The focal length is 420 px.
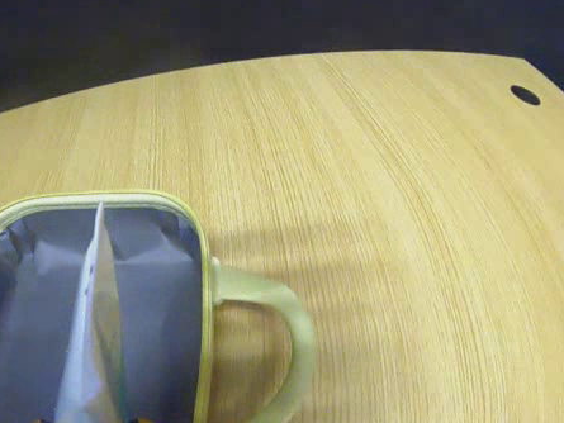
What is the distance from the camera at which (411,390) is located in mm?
283

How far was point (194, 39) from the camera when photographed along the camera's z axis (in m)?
0.527

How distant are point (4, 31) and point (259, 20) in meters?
0.352

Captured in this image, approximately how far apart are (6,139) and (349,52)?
575mm

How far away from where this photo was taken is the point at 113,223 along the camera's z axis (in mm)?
329

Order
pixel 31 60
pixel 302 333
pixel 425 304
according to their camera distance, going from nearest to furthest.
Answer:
pixel 302 333
pixel 425 304
pixel 31 60

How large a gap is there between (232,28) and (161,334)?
461mm

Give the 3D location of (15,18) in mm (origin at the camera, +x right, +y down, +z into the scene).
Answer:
(-309, -312, 405)

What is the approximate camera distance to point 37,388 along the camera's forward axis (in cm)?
25.3

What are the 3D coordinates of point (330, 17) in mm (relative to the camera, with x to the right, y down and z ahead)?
(106, -309, 536)

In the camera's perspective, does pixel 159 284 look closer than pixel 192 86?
Yes

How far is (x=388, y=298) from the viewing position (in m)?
0.338

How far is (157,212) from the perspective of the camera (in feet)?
1.059

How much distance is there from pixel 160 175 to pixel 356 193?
216mm

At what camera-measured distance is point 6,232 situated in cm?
31.5

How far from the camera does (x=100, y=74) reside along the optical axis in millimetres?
535

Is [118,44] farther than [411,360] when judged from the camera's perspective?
Yes
